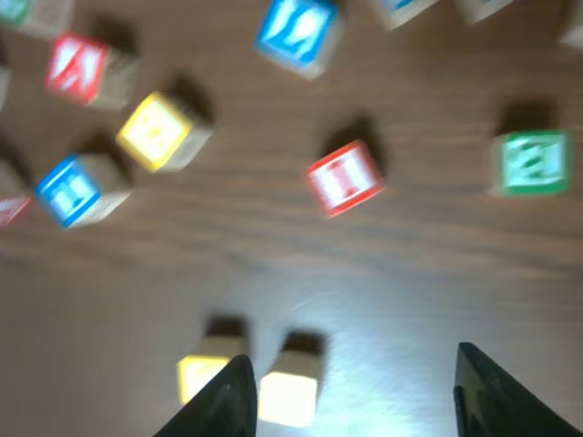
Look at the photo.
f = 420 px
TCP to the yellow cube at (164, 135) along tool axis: 0.157 m.
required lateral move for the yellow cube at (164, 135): Left.
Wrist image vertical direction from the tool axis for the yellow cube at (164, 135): Up.
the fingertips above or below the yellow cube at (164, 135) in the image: Below.
